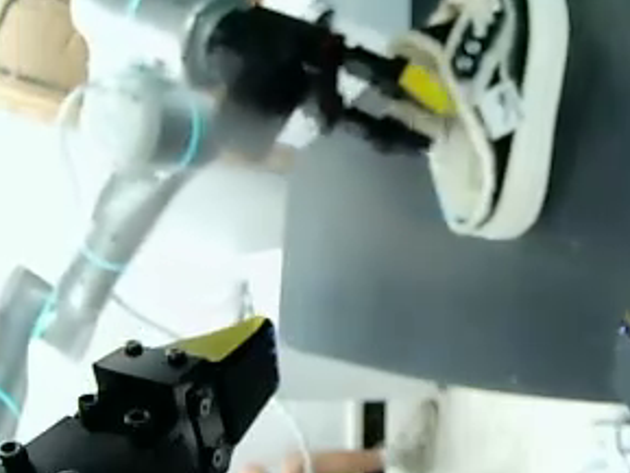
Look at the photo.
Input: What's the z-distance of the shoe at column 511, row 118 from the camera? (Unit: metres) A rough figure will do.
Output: 0.30 metres
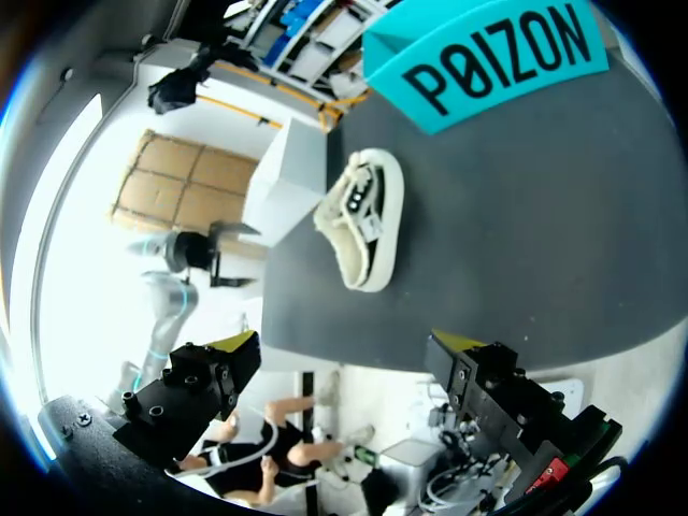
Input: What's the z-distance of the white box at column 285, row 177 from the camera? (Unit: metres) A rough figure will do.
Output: 0.52 metres
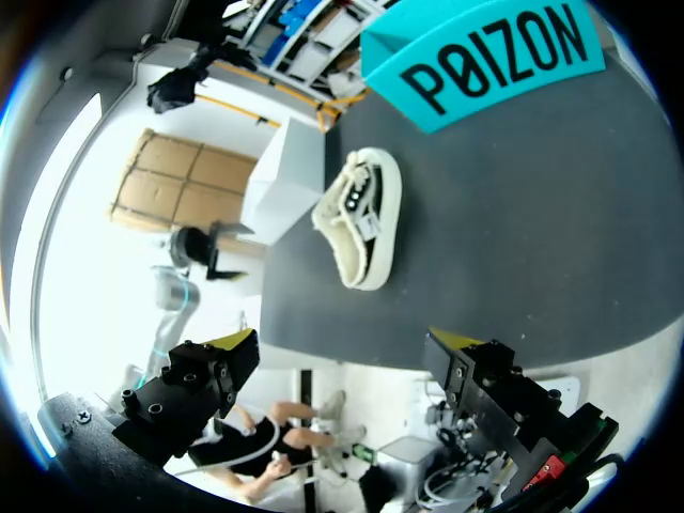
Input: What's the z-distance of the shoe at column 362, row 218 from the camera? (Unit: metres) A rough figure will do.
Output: 0.33 metres
